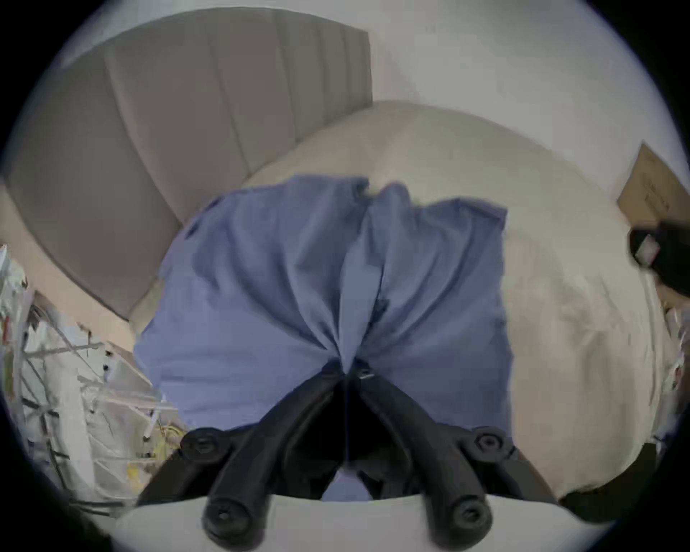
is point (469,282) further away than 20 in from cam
no
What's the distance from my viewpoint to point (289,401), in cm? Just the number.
6.9
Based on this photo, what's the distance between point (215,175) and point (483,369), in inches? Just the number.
17.1
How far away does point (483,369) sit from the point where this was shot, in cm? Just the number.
14.2
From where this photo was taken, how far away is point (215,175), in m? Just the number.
0.265
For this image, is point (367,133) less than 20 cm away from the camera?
no
